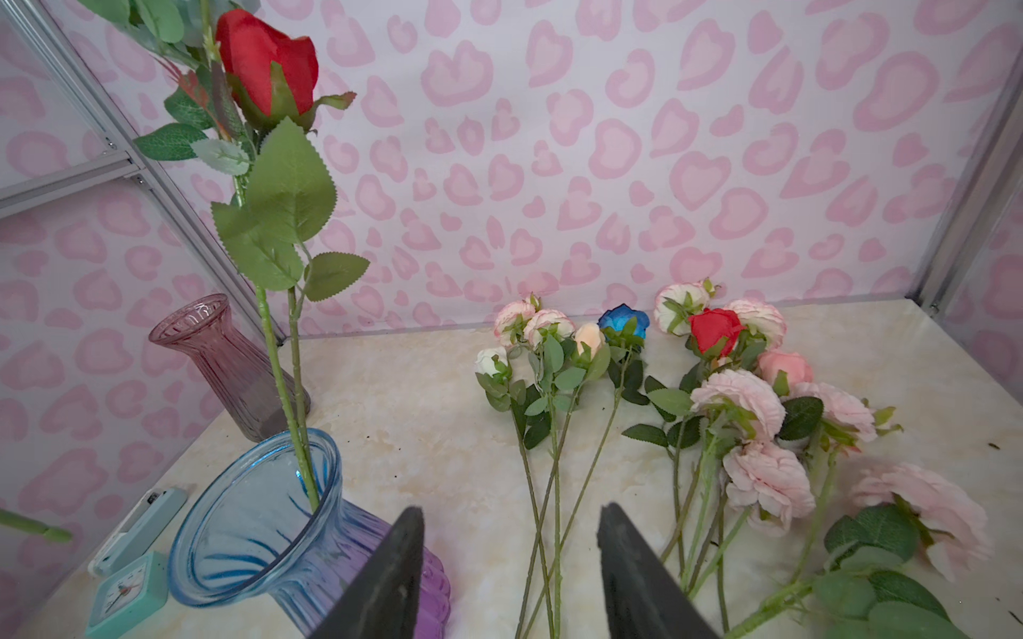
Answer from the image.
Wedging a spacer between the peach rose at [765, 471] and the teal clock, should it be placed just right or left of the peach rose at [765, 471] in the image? left
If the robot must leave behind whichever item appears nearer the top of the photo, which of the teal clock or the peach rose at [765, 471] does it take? the teal clock
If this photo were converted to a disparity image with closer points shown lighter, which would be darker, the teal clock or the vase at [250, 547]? the teal clock
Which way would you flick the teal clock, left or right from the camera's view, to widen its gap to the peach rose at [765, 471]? left
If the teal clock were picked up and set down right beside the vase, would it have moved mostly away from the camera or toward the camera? toward the camera
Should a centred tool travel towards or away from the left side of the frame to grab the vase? towards
